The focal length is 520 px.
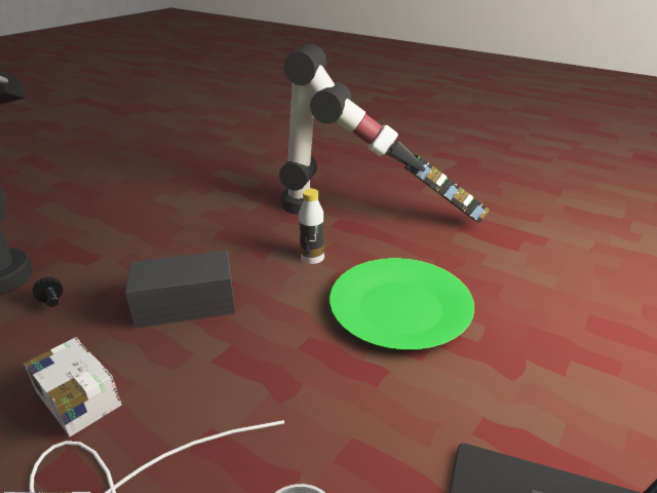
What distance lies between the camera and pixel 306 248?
3.508ft

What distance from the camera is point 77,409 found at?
28.82 inches

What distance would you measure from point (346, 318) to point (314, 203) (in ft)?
0.799

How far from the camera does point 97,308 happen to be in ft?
3.197

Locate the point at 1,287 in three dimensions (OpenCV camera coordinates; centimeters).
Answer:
(-60.8, 7.5, 100.2)

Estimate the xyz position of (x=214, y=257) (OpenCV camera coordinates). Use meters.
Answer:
(-0.209, 0.020, 0.969)

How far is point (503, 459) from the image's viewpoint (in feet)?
2.242

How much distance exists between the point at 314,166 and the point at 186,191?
0.356m

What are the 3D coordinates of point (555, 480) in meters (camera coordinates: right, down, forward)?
(0.290, 0.297, 0.657)

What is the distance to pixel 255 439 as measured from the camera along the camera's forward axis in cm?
73.2

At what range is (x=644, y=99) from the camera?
6.612ft

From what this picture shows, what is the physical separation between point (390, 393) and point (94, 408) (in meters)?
0.425

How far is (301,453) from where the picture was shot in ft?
2.335

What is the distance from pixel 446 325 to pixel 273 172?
29.24 inches

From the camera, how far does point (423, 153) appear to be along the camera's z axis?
5.146ft

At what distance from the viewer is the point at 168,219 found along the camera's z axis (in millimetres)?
1246

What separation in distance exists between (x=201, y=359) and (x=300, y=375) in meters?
0.166

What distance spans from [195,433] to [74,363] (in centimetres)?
20.7
